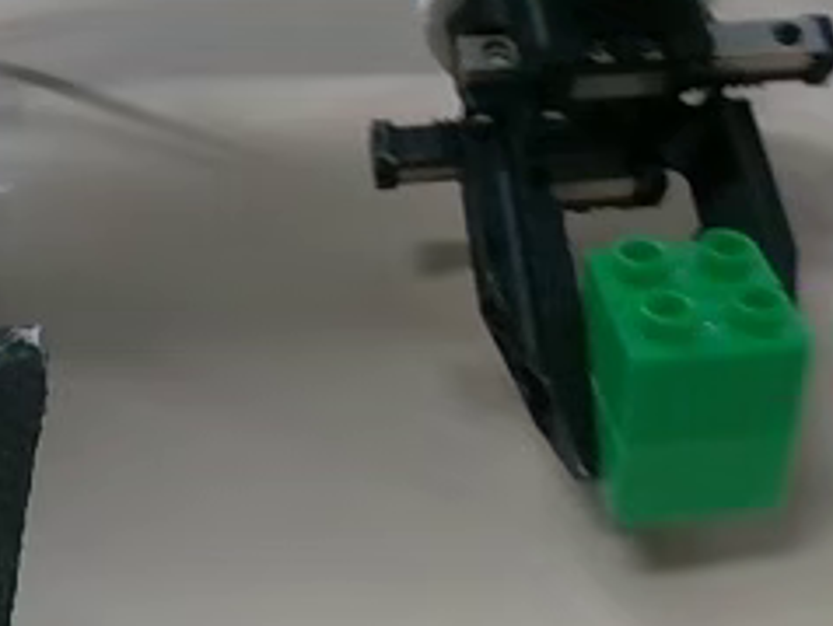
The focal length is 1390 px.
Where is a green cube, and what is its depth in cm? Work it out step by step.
Location: (701, 347)
Edges: (690, 244), (716, 515)
Apparent size = sqrt((716 - 690)^2 + (515 - 244)^2) = 272 px
Physical size: about 4.8 cm
Distance from the camera = focal length * physical size / apparent size = 1390 * 4.8 / 272 = 24.5 cm
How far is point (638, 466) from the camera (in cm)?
23.6
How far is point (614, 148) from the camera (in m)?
0.285
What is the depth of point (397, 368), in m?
0.295
